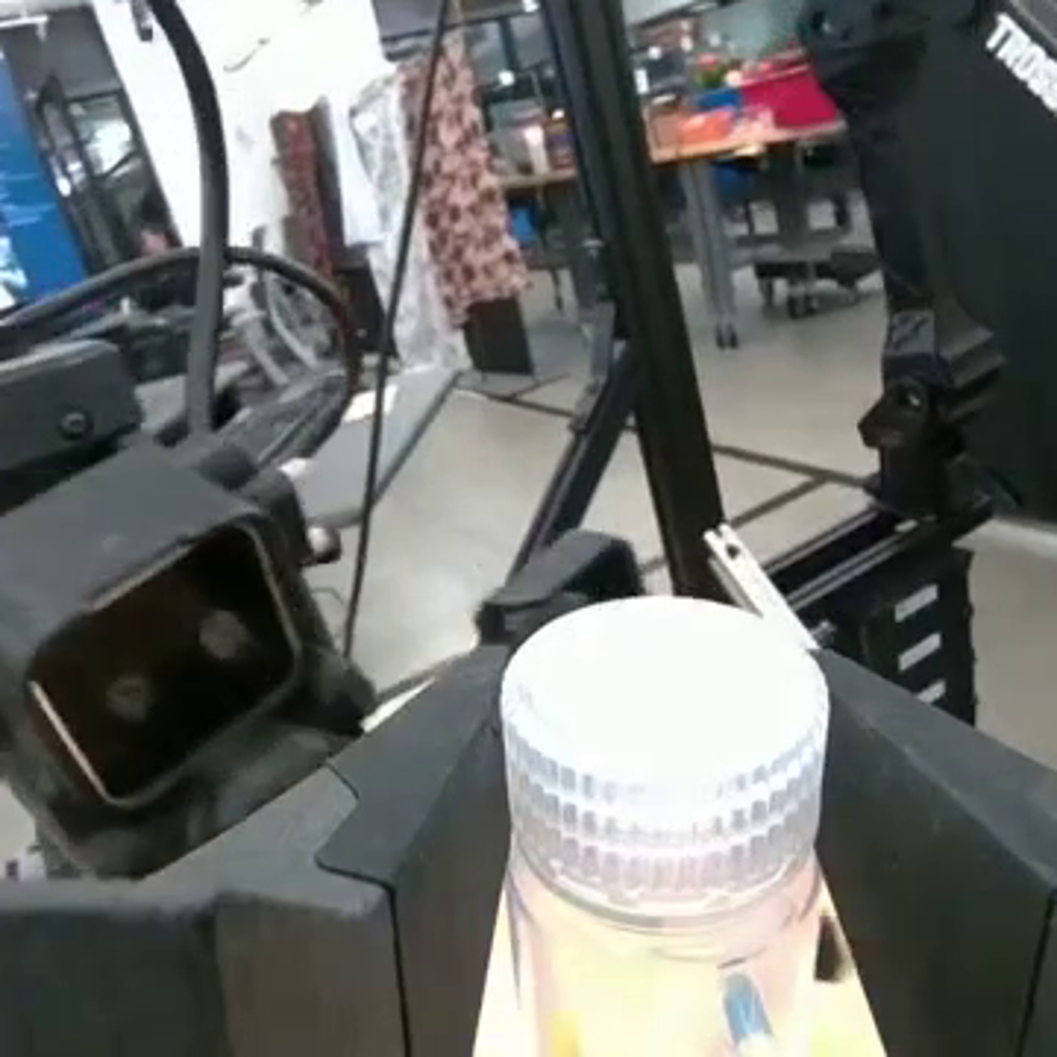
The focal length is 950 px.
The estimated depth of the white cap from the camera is 0.093 m.
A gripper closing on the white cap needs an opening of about 0.030 m.
